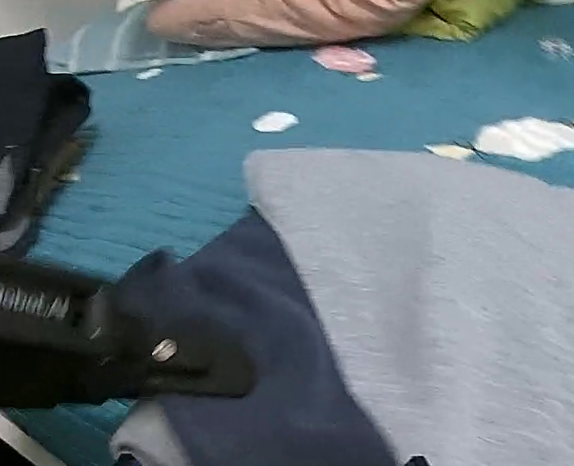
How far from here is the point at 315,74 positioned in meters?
0.587

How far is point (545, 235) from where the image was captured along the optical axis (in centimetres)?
29.4

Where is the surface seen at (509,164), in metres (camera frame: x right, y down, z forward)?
(0.183, -0.065, 0.383)

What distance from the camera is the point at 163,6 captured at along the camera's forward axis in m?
0.689

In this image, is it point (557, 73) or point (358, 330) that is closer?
point (358, 330)

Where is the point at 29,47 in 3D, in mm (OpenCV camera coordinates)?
(-282, -227, 483)

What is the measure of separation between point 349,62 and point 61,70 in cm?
54.7

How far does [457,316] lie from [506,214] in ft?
0.339

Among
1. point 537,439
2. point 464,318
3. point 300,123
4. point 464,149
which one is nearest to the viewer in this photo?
point 537,439

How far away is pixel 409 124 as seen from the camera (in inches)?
17.84

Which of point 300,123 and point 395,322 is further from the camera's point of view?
point 300,123

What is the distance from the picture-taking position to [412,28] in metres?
0.641

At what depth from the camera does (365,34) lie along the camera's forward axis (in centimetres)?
61.1

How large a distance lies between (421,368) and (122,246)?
0.886 ft

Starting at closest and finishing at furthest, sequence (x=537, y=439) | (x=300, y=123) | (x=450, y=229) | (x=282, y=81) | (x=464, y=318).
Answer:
(x=537, y=439) → (x=464, y=318) → (x=450, y=229) → (x=300, y=123) → (x=282, y=81)

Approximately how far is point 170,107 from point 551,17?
23.82 inches

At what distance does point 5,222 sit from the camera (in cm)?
40.4

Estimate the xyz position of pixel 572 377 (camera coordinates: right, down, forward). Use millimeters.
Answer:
(149, 66, 216)

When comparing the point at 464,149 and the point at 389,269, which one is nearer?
the point at 389,269

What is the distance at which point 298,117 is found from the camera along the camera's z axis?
0.504 metres

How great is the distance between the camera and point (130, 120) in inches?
24.07

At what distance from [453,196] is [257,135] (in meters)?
0.233

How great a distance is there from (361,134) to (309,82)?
0.151 m
